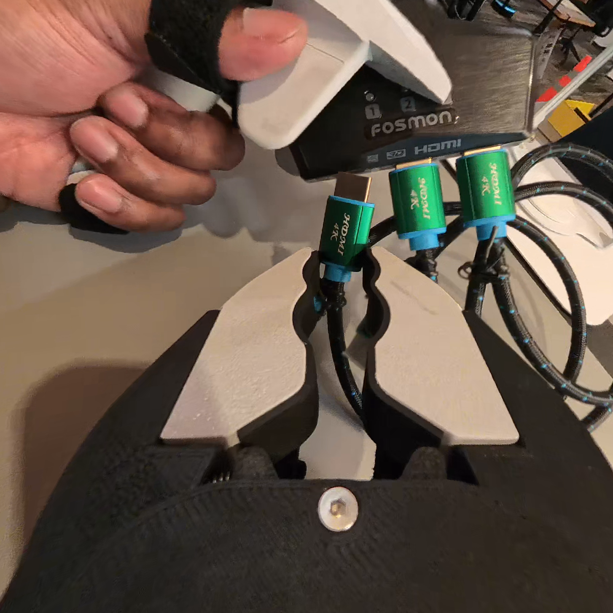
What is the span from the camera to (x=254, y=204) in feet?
0.680

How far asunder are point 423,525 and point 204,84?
4.93 inches

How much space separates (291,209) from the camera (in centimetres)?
21.3

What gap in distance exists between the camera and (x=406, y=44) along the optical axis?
9.7 centimetres

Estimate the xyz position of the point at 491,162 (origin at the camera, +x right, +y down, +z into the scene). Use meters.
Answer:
(0.070, -0.055, 0.116)

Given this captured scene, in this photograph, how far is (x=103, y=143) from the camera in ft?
0.421

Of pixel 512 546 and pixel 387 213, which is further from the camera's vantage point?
pixel 387 213

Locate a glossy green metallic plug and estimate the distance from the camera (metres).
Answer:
(345,224), 0.126 metres

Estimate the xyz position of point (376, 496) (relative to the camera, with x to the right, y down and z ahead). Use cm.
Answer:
(1.1, 2.8, 5.3)

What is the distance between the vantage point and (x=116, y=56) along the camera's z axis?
0.109 metres

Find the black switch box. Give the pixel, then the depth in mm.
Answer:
(485, 89), 109 mm

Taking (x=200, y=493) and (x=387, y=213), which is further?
(x=387, y=213)

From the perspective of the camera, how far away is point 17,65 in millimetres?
105

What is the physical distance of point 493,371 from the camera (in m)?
0.073

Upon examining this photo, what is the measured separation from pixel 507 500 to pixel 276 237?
171mm

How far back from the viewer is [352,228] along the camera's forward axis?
0.126m

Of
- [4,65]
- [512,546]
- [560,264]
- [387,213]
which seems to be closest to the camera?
[512,546]

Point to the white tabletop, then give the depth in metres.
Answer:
[72, 307], 0.159 metres

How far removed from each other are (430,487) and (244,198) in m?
0.189

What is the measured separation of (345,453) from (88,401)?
10.7cm
